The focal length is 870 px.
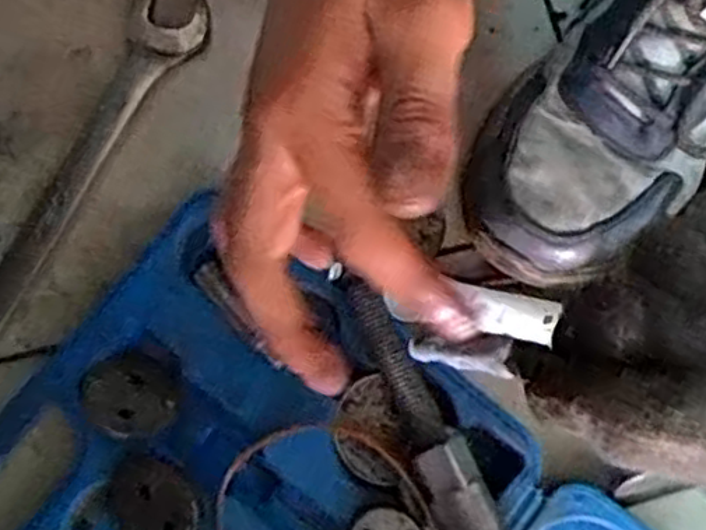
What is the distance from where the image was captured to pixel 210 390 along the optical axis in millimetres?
376

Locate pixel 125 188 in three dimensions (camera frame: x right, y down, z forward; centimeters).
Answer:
(-11.0, -3.7, 41.4)

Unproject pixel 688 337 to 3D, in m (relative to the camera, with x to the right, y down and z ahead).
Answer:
(0.089, 0.019, 0.237)

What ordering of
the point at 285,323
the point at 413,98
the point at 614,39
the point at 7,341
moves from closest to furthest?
the point at 413,98, the point at 285,323, the point at 614,39, the point at 7,341

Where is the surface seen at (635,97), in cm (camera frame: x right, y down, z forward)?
(11.8, -7.1, 36.3)

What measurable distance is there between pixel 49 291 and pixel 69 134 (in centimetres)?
7.7

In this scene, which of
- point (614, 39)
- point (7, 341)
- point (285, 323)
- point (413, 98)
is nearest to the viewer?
point (413, 98)

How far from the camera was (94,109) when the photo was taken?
0.420 m

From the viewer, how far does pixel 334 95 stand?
236 mm

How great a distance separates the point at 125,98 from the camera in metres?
0.419

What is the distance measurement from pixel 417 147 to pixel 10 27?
0.951 ft

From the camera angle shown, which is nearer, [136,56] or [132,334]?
[132,334]

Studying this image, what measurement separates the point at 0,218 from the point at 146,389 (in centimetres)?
11.4

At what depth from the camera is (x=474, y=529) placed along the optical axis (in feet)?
1.136

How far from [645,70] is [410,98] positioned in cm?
17.5

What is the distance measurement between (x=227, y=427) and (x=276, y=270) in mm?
129

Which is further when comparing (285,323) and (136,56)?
(136,56)

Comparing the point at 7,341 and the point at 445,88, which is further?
the point at 7,341

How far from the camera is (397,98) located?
0.747 feet

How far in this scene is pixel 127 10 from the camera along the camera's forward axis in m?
0.427

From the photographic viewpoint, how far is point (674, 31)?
35.4 centimetres

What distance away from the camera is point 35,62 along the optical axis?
0.419m

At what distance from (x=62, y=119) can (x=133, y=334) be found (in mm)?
119
